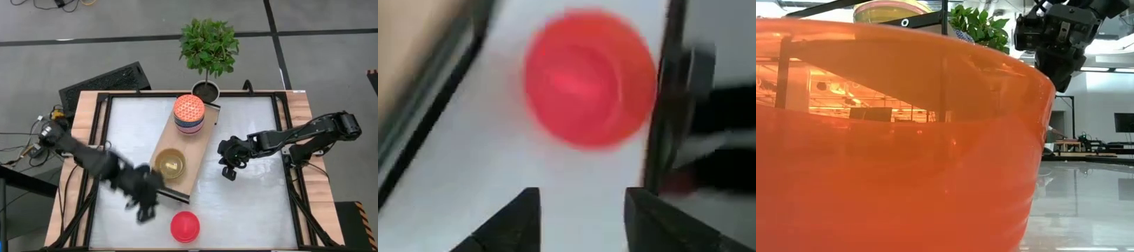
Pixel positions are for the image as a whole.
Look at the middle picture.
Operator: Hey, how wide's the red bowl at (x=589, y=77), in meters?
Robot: Approximately 0.14 m
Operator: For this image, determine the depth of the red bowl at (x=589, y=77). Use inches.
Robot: Approximately 15 in
